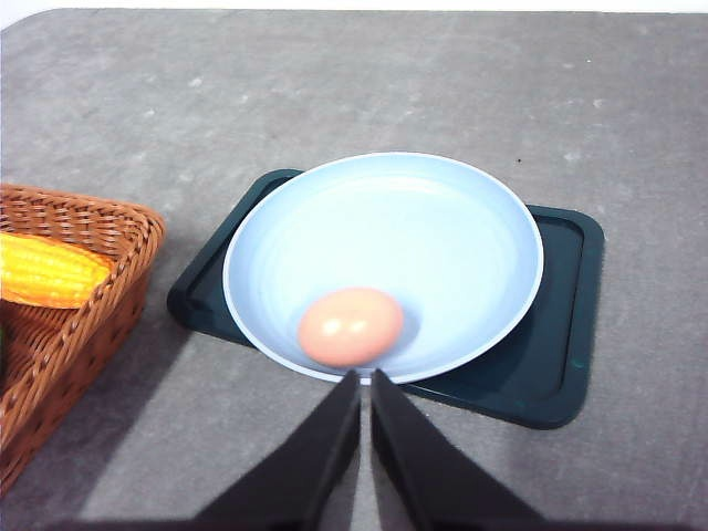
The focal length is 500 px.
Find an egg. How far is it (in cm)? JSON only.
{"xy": [350, 325], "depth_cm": 26.1}
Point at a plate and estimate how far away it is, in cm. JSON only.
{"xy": [422, 227], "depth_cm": 35.4}
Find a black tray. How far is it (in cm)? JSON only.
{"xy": [529, 382], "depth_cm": 27.2}
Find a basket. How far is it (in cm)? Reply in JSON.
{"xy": [58, 349], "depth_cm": 25.3}
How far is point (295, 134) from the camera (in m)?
0.47
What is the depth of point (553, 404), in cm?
25.9
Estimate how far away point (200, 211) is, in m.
0.41
